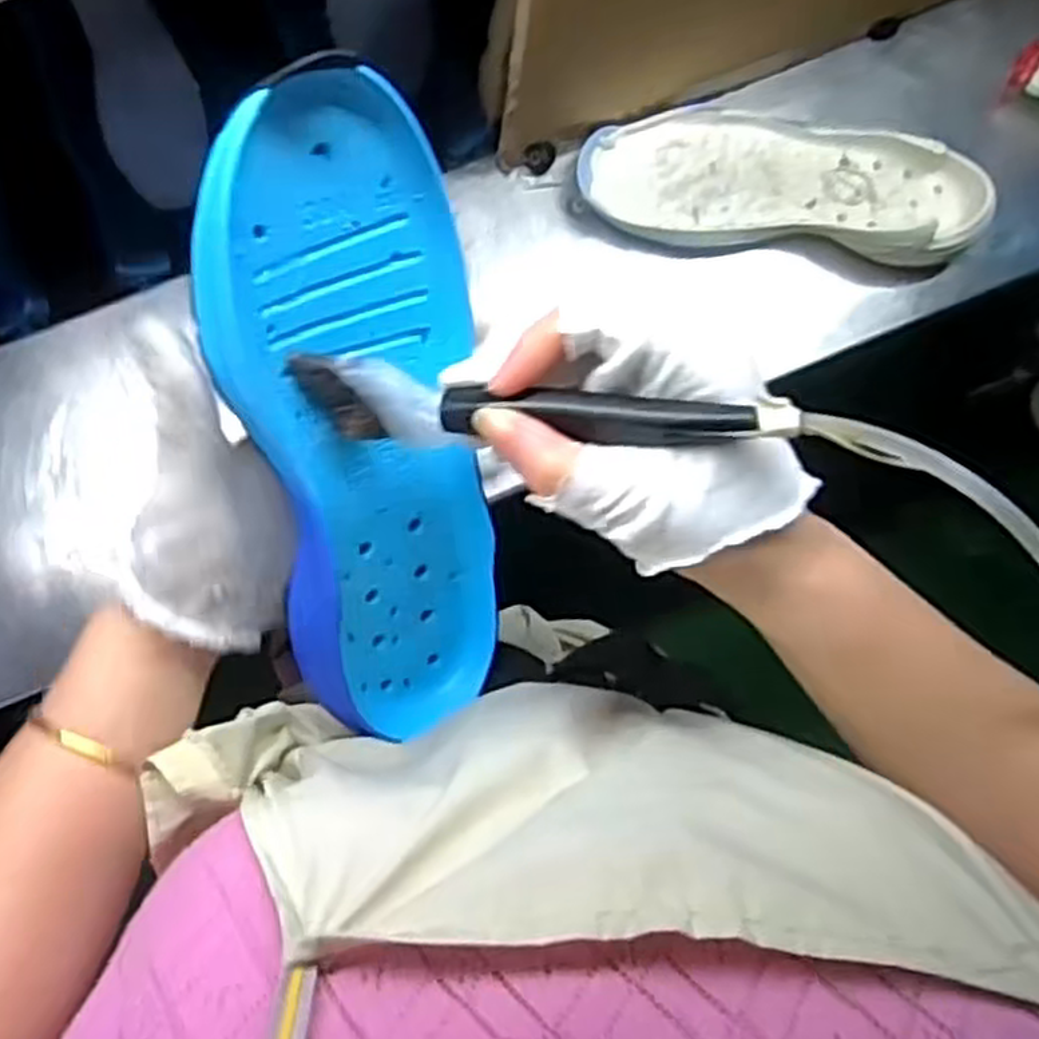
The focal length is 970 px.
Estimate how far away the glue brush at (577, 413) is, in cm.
31.6
